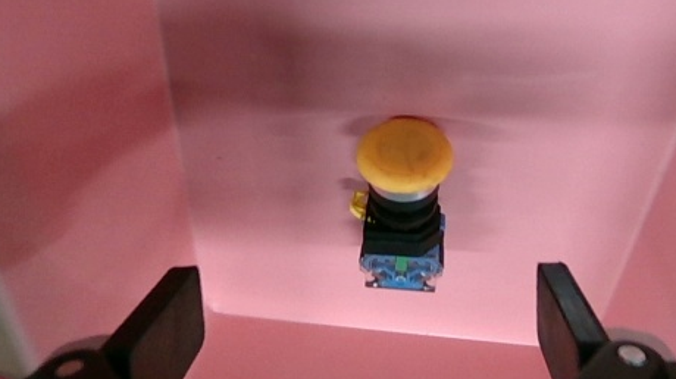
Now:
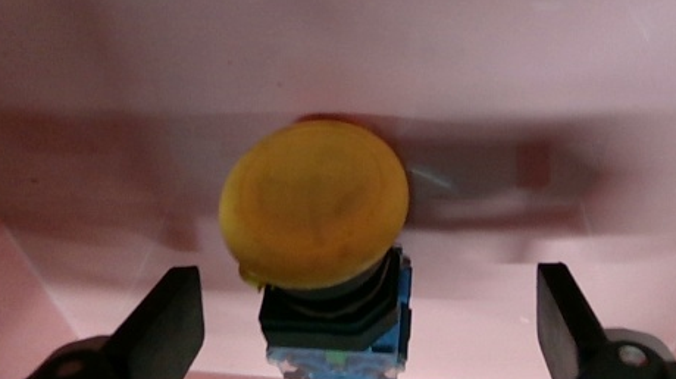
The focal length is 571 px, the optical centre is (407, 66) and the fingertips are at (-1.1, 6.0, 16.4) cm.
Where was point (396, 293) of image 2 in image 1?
[439, 223]
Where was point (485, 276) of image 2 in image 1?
[489, 232]
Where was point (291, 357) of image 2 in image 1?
[374, 265]
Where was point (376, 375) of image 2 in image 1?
[422, 282]
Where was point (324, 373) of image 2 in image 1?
[391, 281]
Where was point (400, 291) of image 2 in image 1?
[441, 228]
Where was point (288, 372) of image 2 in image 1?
[369, 281]
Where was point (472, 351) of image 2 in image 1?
[476, 298]
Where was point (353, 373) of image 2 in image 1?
[409, 280]
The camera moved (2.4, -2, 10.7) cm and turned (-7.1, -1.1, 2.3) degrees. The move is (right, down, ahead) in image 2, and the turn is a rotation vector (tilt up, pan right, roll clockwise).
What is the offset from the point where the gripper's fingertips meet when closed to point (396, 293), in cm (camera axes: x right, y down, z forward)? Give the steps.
Same point in image 1: (439, 223)
Lens distortion: small
Corrected for the turn = (439, 223) rotated by (7.1, 1.1, -2.3) degrees = (454, 148)
Disparity in y = 148 - 293 = -145 px
Pixels from centre = 148 - 66 = 82 px
Depth = (focal length * move down - pixels from centre * move ahead) / disparity = (571 * (-2) - 82 * 10.7) / (-145) = (-1142 - 877.4) / (-145) = -2019.4 / (-145) = 13.9 cm
Right of the camera = (x - centre x) * depth / focal length = (396 - 407) * 13.9 / 571 = -0.3 cm
Down from the camera = (y - centre y) * depth / focal length = (293 - 66) * 13.9 / 571 = 5.5 cm
Offset = (right, down, depth) - fingertips = (-0.3, 5.5, 13.9) - (-1.1, 6.0, 16.4) = (0.8, -0.5, -2.5) cm
Would the fingertips close on that exact spot? yes
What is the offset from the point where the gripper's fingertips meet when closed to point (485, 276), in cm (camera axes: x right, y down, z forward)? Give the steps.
Same point in image 1: (489, 232)
Lens distortion: small
Corrected for the turn = (489, 232) rotated by (7.1, 1.1, -2.3) degrees = (503, 154)
Disparity in y = 154 - 276 = -122 px
Pixels from centre = 154 - 66 = 88 px
Depth = (focal length * move down - pixels from centre * move ahead) / disparity = (571 * (-2) - 88 * 10.7) / (-122) = (-1142 - 941.6) / (-122) = -2083.6 / (-122) = 17.1 cm
Right of the camera = (x - centre x) * depth / focal length = (485 - 407) * 17.1 / 571 = 2.3 cm
Down from the camera = (y - centre y) * depth / focal length = (276 - 66) * 17.1 / 571 = 6.3 cm
Offset = (right, down, depth) - fingertips = (2.3, 6.3, 17.1) - (-1.1, 6.0, 16.4) = (3.4, 0.3, 0.7) cm
Would the fingertips close on that exact spot? maybe
